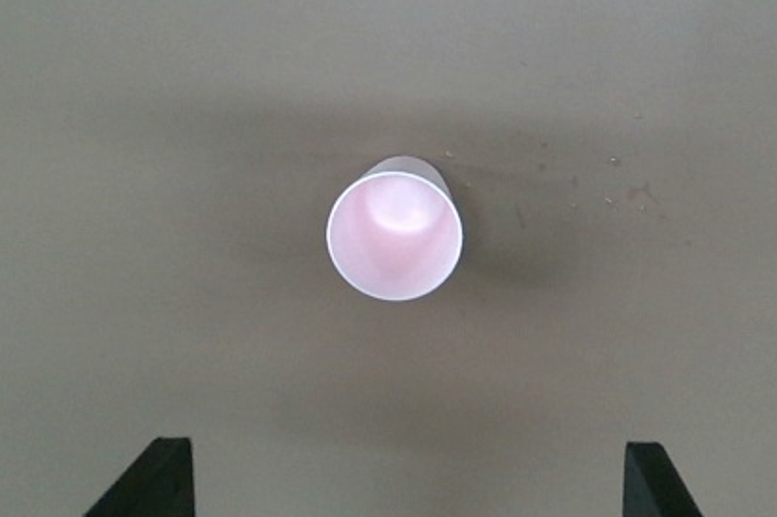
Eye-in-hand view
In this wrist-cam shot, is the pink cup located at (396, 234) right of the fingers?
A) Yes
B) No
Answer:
B
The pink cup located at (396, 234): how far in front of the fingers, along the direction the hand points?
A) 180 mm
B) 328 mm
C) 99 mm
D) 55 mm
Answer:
B
